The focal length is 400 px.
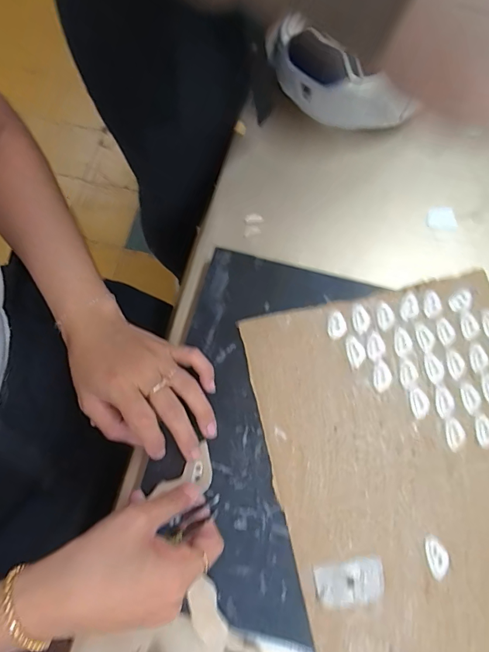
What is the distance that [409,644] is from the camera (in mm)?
294

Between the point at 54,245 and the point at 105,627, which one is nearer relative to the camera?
the point at 105,627

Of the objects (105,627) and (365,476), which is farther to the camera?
(365,476)

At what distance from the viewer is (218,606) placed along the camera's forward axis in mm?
303

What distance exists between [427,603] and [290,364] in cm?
20.7

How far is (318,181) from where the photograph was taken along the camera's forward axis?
1.484 ft

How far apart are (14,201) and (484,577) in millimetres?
484

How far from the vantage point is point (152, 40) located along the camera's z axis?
13.56 inches

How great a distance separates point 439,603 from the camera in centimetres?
30.2

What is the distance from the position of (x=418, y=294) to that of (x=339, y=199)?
0.455 feet

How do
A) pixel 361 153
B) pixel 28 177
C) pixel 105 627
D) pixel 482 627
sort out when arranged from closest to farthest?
pixel 105 627 < pixel 482 627 < pixel 28 177 < pixel 361 153

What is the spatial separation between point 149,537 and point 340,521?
14.9 centimetres

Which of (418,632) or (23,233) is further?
(23,233)

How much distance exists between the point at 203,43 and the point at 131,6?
0.07m

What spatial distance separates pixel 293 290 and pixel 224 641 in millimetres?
288

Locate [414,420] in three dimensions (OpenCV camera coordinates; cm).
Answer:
(14.5, 8.1, 34.3)

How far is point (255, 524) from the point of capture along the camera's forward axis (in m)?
0.32

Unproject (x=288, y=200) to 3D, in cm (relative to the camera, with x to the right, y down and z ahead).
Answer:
(4.8, -13.8, 44.3)

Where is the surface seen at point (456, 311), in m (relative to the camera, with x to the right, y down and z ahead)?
(0.199, -0.013, 0.374)

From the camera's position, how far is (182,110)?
403 millimetres

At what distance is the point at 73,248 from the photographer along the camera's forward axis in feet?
1.20

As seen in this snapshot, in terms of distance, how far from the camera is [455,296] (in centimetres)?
37.7

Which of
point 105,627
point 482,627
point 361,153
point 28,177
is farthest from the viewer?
point 361,153
